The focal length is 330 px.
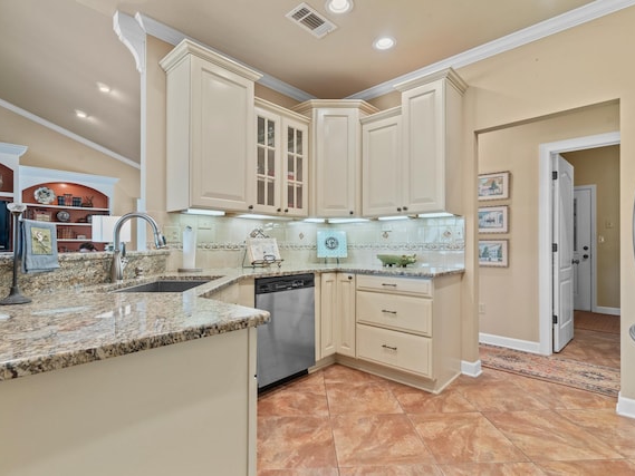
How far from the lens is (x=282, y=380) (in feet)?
8.53

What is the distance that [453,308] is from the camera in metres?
2.75

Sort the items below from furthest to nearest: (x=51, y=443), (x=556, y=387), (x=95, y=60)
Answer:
1. (x=95, y=60)
2. (x=556, y=387)
3. (x=51, y=443)

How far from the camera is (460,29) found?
249 cm

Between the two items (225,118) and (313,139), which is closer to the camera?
(225,118)

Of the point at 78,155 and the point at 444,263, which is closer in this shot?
the point at 444,263

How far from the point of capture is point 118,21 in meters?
2.33

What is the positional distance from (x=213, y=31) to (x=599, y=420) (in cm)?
375

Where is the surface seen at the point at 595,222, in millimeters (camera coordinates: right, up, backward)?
(4369, 245, -5182)

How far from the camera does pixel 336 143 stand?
126 inches

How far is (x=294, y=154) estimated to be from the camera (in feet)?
10.2

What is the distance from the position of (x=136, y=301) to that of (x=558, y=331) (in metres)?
3.81

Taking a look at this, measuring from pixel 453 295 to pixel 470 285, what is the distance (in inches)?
7.9

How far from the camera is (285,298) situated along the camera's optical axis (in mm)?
2529

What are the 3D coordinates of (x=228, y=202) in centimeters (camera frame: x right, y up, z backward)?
(-68, 27, -252)

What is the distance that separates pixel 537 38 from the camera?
8.18 ft

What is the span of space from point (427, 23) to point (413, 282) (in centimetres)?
192

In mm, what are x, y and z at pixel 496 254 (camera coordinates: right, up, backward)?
(1960, -184, -3616)

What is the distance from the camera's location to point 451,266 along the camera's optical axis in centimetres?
290

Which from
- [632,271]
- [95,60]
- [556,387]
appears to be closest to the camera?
[632,271]

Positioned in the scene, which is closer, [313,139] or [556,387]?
[556,387]

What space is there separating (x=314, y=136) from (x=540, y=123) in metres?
2.30

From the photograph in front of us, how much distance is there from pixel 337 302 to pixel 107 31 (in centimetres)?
287
